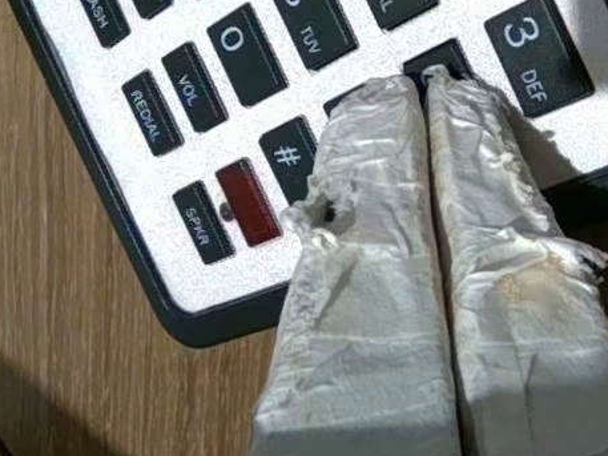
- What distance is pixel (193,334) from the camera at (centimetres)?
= 16.9
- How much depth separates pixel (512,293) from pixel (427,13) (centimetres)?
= 3.7
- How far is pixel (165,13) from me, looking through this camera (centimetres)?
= 15.2
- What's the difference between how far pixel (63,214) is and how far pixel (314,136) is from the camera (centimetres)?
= 7.1
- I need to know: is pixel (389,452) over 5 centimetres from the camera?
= yes
